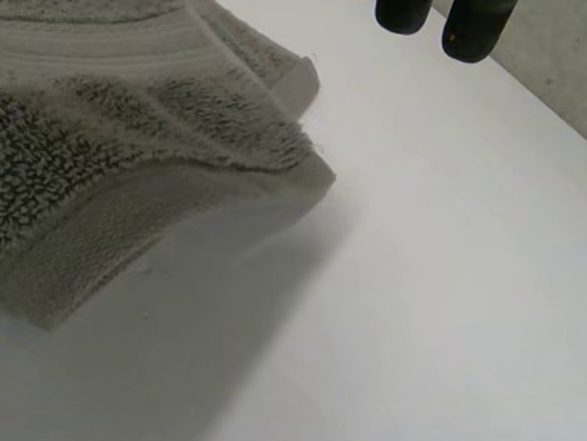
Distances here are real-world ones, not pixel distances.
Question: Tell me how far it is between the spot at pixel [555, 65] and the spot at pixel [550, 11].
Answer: 0.052 metres.

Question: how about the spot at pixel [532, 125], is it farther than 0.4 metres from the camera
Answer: Yes.

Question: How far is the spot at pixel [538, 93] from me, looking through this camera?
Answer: 0.637 metres.

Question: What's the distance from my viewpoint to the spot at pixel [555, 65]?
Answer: 0.624 metres.

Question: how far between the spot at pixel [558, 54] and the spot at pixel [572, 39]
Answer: 0.018 metres.

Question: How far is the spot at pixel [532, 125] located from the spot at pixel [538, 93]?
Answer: 0.102 metres.

